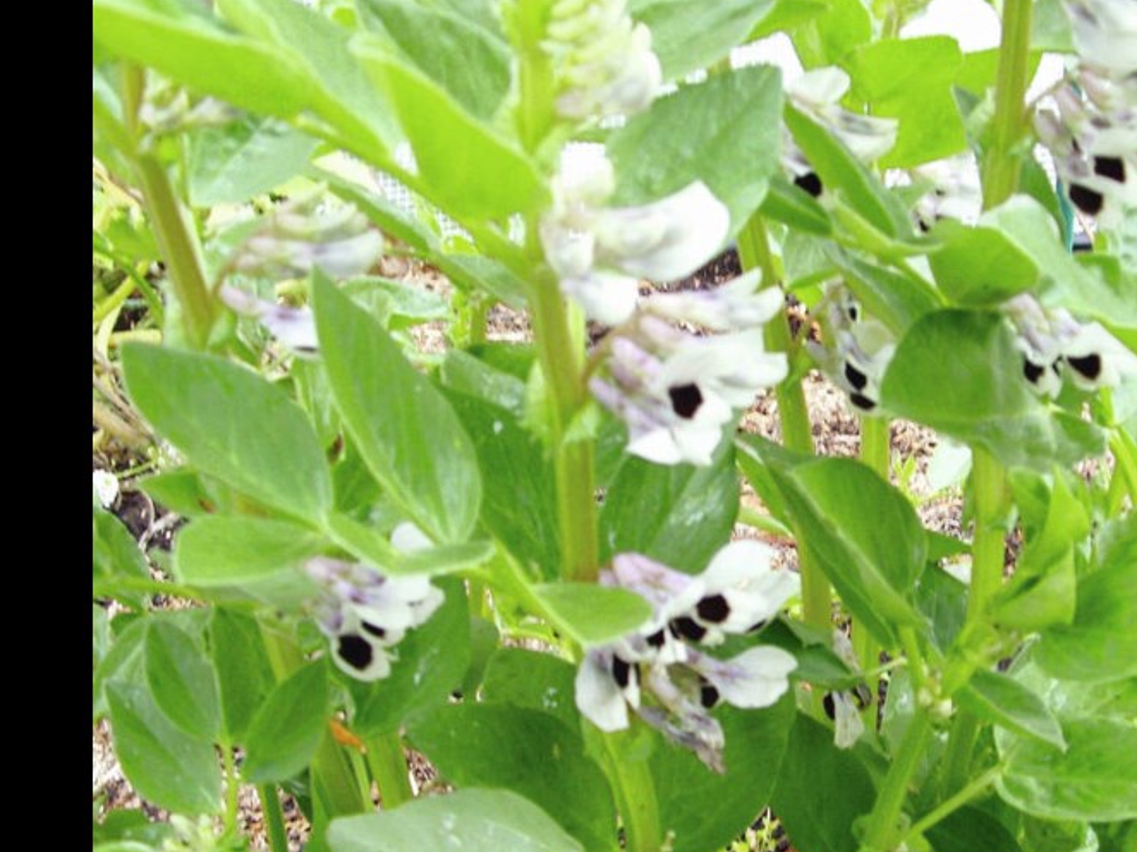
Prompt: Give the depth of the thick green stem seen at (787,407) relative to the camera.
Response: 83.5 cm

Prompt: From this vantage point, how far off is the point at (627,352)?
Response: 60.2 cm

Prompt: Next, the distance between the point at (990,658) and the white bean flower seen at (680,643).
Response: 11.9 cm

